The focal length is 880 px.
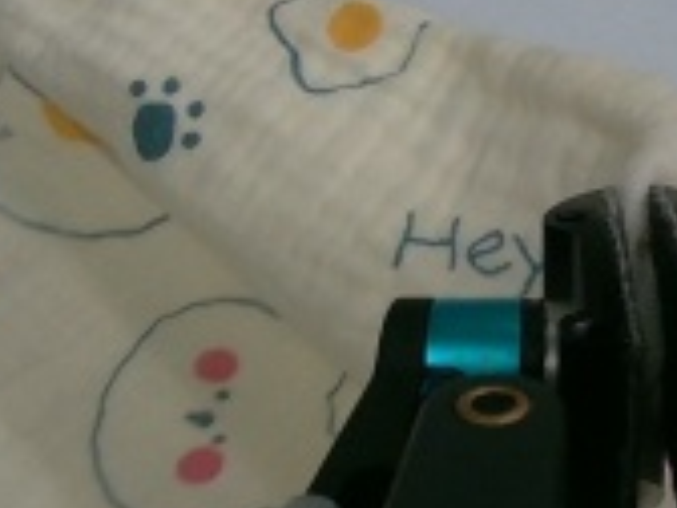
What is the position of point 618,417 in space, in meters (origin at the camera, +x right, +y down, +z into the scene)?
(0.025, 0.015, 0.076)

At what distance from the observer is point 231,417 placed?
18.4 centimetres

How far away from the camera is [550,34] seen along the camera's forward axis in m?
0.24

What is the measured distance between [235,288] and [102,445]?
0.04 metres

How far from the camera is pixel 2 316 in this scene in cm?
20.6

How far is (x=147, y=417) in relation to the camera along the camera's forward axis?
0.613 feet

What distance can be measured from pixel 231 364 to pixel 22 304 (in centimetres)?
4.9

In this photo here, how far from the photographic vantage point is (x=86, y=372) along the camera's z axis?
194mm

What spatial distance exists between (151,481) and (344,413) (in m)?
0.04

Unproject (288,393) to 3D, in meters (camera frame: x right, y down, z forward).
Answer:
(-0.009, 0.028, 0.186)

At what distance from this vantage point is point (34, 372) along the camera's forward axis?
0.20 m

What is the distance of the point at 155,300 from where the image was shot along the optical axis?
20.3 cm

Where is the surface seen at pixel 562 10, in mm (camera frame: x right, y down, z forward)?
(66, -73, 251)

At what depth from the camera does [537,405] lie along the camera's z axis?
6.5 cm

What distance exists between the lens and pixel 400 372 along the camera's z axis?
80 mm
